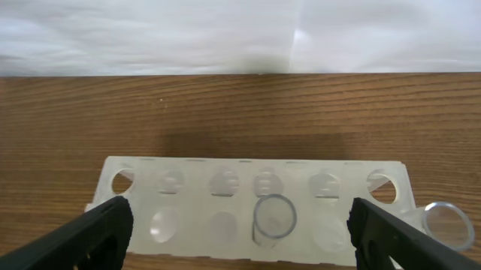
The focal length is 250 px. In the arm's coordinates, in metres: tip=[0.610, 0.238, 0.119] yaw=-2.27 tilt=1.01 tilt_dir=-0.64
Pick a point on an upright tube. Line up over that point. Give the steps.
Upright tube: at (272, 217)
Going straight down, the gripper lands at: (246, 228)
Gap right in the image ~ 0.015 m
Gap up in the image ~ 0.006 m
Image right, in the arm's axes = (cos(yaw), sin(yaw)) = (cos(-2.27), sin(-2.27)) = (-0.644, -0.765)
Image up, in the arm's axes = (-sin(yaw), cos(yaw)) = (0.765, -0.644)
Move = gap right * image right + gap up * image up = 0.015 * (-0.644, -0.765) + 0.006 * (0.765, -0.644) = (-0.005, -0.015) m
New position = tip + move = (0.610, 0.238) + (-0.005, -0.015) = (0.605, 0.223) m
Length of the move = sqrt((-0.005)**2 + (-0.015)**2) = 0.016 m
Lined up before moving (within 0.02 m)? 0.016 < 0.02, so yes
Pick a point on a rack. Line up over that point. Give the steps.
Rack: at (188, 182)
Going straight down, the gripper lands at: (246, 228)
Gap right in the image ~ -0.033 m
Gap up in the image ~ 0.024 m
Image right, in the arm's axes = (cos(yaw), sin(yaw)) = (cos(-2.27), sin(-2.27)) = (-0.644, -0.765)
Image up, in the arm's axes = (-sin(yaw), cos(yaw)) = (0.765, -0.644)
Move = gap right * image right + gap up * image up = -0.033 * (-0.644, -0.765) + 0.024 * (0.765, -0.644) = (0.040, 0.010) m
New position = tip + move = (0.610, 0.238) + (0.040, 0.010) = (0.650, 0.248) m
Length of the move = sqrt(0.040**2 + 0.010**2) = 0.041 m
Lined up before moving (within 0.02 m)? 0.041 >= 0.02, so no
